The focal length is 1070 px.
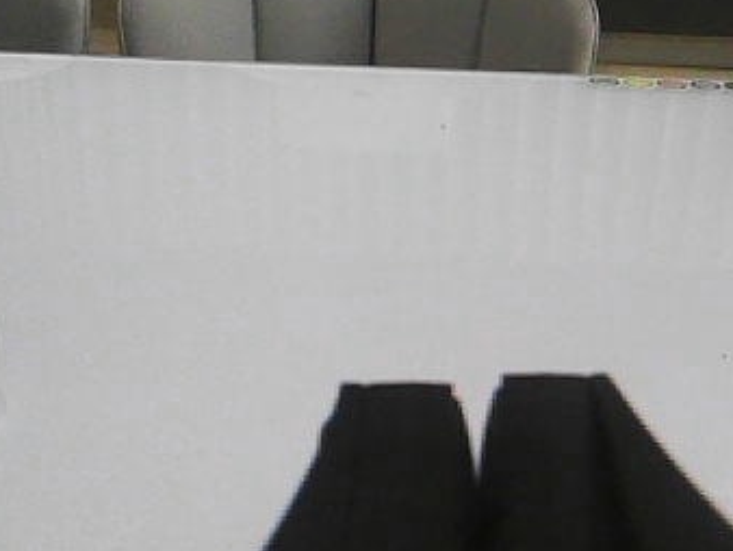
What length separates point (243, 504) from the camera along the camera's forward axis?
16.04 inches

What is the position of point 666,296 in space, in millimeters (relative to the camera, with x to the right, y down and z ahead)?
(156, 11, 548)

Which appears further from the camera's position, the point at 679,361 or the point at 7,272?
the point at 7,272

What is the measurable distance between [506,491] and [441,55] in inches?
42.18

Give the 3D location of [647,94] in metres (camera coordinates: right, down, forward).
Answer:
(0.224, -0.144, 0.830)

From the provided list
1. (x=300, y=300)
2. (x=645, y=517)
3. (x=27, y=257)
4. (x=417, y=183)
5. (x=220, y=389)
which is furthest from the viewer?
(x=417, y=183)

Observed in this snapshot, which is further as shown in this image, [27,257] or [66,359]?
[27,257]

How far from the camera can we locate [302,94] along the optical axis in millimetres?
813

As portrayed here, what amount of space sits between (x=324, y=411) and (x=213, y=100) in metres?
0.397

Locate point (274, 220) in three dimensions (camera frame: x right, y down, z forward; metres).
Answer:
(-0.053, -0.032, 0.617)

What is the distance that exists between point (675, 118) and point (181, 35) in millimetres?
543

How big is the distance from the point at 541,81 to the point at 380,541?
78.9 centimetres

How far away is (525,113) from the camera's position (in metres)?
0.784

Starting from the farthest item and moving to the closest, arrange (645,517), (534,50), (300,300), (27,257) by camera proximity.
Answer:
(534,50)
(27,257)
(300,300)
(645,517)

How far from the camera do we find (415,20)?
3.758 feet

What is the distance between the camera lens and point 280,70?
2.846 ft

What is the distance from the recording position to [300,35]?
3.796 feet

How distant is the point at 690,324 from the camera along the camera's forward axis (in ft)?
1.713

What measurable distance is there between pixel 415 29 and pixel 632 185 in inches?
21.05

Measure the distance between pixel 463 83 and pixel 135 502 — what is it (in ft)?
1.716

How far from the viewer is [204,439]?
0.440m

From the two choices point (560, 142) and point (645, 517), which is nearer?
point (645, 517)

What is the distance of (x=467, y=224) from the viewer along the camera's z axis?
0.616 metres
